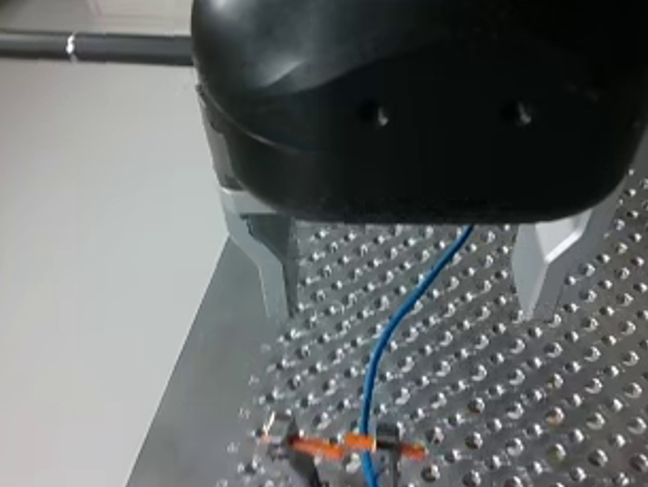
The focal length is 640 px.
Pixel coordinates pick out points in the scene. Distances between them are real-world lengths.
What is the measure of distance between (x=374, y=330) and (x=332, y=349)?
0.093ft

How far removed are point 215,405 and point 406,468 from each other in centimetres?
11.2

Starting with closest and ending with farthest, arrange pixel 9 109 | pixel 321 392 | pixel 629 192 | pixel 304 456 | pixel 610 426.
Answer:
pixel 304 456 → pixel 610 426 → pixel 321 392 → pixel 629 192 → pixel 9 109

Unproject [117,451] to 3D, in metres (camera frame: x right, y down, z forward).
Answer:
(-0.347, 0.351, 1.103)

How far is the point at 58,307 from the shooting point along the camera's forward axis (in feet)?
4.329

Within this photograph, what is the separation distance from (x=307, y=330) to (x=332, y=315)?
18 millimetres

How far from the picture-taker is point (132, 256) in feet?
4.590

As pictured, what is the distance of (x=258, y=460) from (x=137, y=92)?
1.593 metres

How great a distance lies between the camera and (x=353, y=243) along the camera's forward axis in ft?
1.403

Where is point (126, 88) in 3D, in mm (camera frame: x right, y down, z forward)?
(-530, -417, 1791)

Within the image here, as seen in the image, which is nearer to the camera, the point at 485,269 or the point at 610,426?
the point at 610,426

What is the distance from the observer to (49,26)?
2.017 meters

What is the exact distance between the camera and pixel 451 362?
1.178ft

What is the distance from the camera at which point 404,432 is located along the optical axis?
33.4cm

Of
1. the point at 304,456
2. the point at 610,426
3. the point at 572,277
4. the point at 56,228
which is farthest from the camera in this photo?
the point at 56,228

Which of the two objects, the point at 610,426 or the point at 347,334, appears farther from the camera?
the point at 347,334

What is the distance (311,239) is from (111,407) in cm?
86.5

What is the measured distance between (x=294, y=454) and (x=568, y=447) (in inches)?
8.13

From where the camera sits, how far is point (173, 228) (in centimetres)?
144.1

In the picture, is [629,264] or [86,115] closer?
[629,264]

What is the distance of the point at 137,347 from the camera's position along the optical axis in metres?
1.240

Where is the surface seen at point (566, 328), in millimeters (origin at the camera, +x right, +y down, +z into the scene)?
(139, 49, 364)

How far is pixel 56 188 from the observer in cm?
155.9
